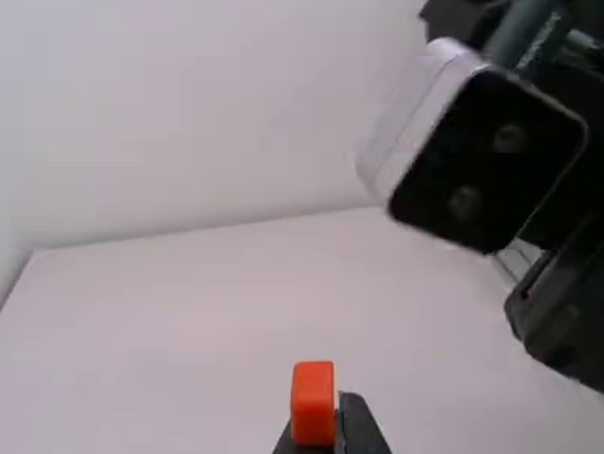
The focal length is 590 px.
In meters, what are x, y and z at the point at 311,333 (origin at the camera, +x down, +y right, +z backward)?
(0.125, 0.011, -0.702)

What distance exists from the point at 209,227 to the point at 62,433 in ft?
1.410

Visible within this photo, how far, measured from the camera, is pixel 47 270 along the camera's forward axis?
0.894 meters

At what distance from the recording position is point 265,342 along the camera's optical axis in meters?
0.696

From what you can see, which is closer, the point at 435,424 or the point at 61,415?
the point at 435,424

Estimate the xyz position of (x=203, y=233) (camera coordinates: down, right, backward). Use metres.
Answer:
(0.010, -0.155, -0.948)

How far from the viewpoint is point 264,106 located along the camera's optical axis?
90.0 cm

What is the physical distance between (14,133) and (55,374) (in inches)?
14.87

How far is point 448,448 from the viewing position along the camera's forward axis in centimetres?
53.7

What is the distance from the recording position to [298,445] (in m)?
0.075

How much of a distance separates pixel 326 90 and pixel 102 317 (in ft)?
1.493

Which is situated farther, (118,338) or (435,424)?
(118,338)

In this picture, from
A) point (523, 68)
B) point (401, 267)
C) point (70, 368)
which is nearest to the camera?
point (523, 68)

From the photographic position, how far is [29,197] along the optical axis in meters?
0.915

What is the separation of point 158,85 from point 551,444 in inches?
26.84

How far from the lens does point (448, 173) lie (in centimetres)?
13.6

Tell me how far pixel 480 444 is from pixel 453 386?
7.4 centimetres

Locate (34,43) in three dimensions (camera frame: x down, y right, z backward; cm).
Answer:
(-25.2, -36.7, -81.2)

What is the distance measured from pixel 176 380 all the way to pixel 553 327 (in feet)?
1.820

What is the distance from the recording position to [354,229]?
914 millimetres

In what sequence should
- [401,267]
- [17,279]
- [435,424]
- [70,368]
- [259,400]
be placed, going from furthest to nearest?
[17,279] > [401,267] > [70,368] > [259,400] > [435,424]

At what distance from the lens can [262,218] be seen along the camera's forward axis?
0.981 m

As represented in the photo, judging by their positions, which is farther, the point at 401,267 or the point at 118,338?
the point at 401,267
